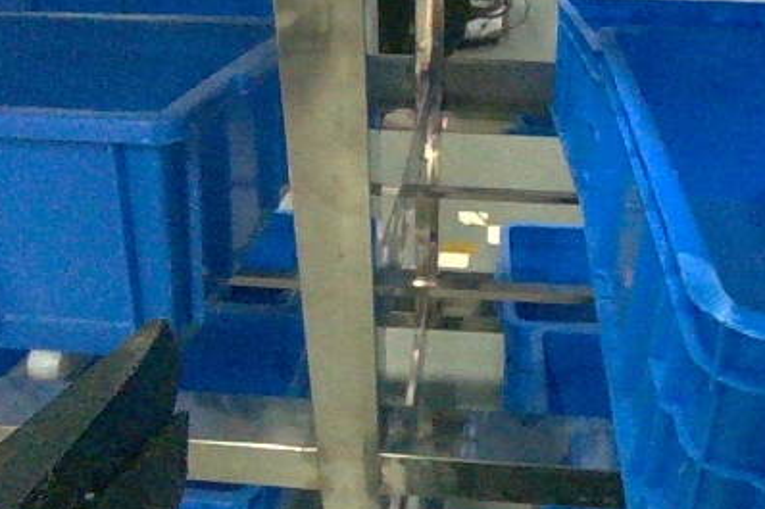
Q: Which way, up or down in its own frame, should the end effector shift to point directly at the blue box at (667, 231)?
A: down
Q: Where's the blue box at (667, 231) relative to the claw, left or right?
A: right
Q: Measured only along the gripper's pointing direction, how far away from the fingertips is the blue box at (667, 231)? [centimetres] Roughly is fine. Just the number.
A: 21
